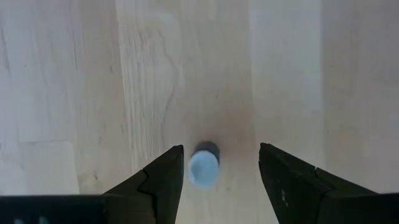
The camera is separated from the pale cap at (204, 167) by 111 millimetres.
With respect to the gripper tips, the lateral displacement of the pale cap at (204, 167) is 8 millimetres to the left.
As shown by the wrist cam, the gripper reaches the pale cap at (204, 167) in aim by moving down.
